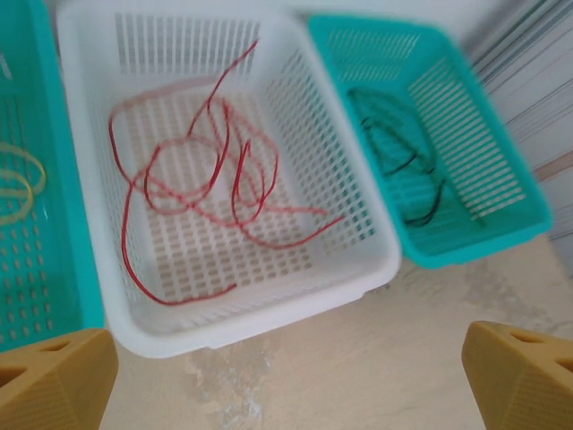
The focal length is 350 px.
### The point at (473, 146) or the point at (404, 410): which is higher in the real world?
The point at (473, 146)

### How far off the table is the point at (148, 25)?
About 2.9in

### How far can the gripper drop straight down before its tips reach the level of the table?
About 11.1in

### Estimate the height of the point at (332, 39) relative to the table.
About 2.7in

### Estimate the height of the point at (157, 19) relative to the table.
About 3.2in

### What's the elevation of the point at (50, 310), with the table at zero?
About 0.0in

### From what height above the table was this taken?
About 14.8in

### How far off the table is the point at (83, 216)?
About 4.0in

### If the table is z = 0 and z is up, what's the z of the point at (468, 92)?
About 3.4in

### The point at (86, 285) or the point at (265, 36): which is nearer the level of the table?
The point at (265, 36)

